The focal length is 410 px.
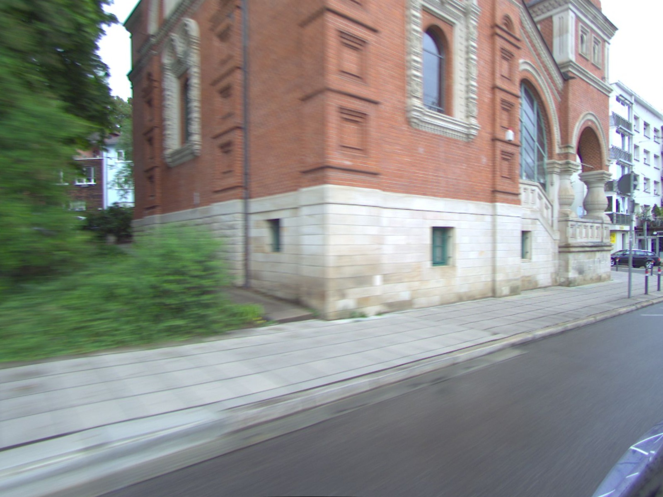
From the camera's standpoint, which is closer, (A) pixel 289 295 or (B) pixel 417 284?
(A) pixel 289 295

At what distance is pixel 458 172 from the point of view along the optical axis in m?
10.9

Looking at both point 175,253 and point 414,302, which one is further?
point 414,302

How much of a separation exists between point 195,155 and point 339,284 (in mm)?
7258

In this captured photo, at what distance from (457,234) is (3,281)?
9510 millimetres

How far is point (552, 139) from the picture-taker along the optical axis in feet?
50.5

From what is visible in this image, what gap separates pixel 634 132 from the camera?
39.2 metres

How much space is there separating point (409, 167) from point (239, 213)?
4292mm

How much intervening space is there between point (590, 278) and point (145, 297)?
1667cm

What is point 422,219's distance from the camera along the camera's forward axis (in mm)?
9911

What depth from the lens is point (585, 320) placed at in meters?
8.88

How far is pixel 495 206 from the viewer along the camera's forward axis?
39.4 feet

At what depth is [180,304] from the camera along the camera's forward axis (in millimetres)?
6252

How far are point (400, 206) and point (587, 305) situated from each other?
221 inches

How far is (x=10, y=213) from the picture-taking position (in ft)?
17.8

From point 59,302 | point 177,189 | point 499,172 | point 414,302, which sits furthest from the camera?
point 177,189

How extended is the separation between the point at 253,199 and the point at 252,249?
3.94ft

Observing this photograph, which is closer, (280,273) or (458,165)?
(280,273)

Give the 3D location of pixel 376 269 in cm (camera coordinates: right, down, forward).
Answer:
(93, 41, 867)

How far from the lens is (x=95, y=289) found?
577cm

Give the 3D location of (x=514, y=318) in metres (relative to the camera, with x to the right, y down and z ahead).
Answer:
(3.71, 1.37, 8.53)

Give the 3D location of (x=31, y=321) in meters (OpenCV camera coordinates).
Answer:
(-3.82, 0.89, 5.07)

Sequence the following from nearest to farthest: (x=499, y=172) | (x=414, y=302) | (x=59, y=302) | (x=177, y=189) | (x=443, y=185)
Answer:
(x=59, y=302)
(x=414, y=302)
(x=443, y=185)
(x=499, y=172)
(x=177, y=189)
